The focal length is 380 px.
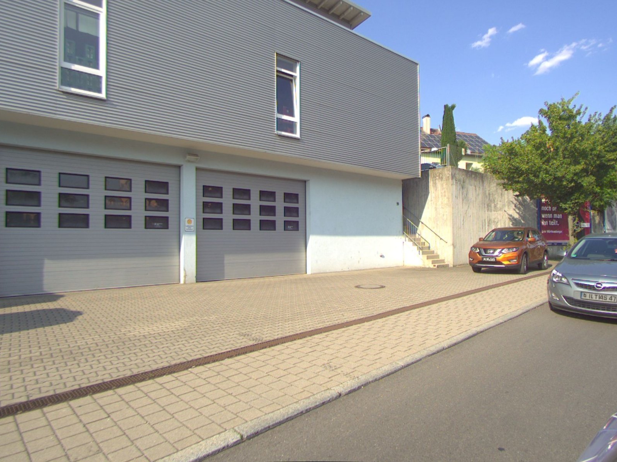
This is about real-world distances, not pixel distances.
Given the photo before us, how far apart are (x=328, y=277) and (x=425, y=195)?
8.12 meters

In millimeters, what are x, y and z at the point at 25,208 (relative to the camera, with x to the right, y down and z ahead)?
(-6907, -538, 9490)

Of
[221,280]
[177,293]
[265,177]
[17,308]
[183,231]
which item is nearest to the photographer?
[17,308]

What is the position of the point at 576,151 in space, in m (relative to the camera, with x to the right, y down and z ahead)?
(11.57, -3.32, 16.24)

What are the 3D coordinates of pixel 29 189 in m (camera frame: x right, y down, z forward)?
(-6.85, -0.98, 9.54)

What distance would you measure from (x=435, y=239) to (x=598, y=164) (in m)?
6.94

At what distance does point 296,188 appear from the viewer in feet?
47.6

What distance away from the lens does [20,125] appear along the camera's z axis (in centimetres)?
923

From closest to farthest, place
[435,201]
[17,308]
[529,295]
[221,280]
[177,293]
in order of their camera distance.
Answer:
1. [17,308]
2. [529,295]
3. [177,293]
4. [221,280]
5. [435,201]

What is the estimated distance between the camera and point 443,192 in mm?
17451

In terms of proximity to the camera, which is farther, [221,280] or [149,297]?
[221,280]

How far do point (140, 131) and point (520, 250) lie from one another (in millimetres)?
12223

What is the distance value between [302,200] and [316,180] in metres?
0.92

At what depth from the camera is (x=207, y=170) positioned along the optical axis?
488 inches

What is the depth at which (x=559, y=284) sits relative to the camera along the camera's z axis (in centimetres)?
655

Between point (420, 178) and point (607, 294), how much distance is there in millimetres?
12931

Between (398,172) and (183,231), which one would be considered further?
(398,172)

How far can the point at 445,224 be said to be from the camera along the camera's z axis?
57.0ft

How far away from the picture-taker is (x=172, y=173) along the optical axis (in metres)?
11.7

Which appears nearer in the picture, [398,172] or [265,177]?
[265,177]

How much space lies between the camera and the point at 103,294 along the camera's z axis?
950 centimetres

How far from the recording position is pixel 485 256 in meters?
13.2

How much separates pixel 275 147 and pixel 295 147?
0.79 m
